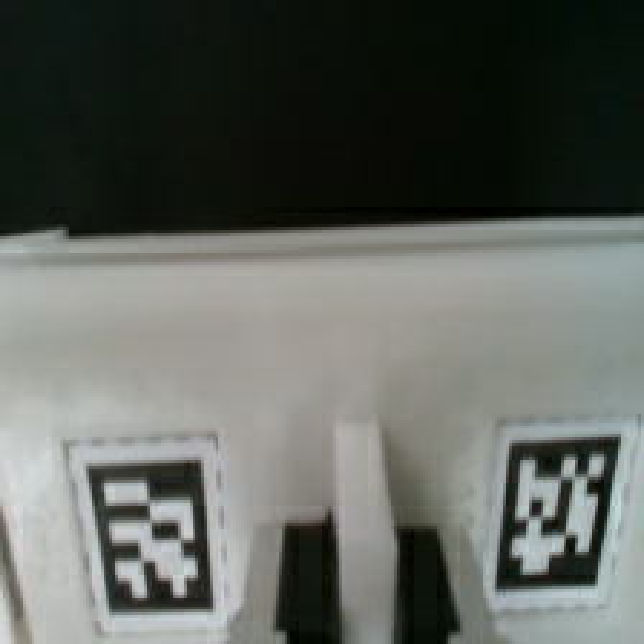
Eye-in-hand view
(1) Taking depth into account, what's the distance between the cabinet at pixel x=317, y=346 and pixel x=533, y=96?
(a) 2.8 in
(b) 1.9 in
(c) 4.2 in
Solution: a
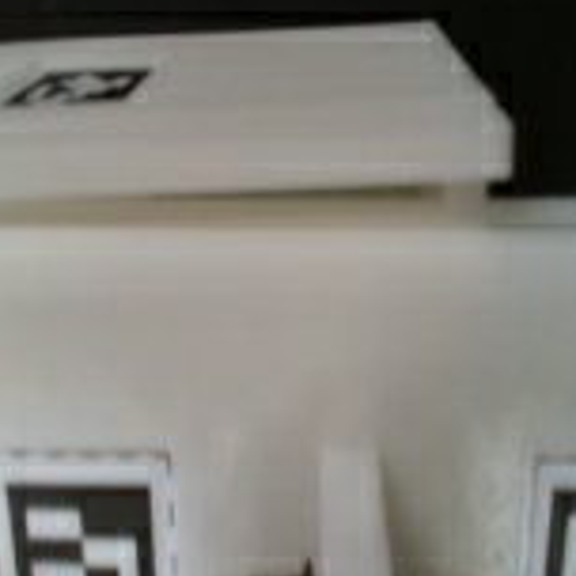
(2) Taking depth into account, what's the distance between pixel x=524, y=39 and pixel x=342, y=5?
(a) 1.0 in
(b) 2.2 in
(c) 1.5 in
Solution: c
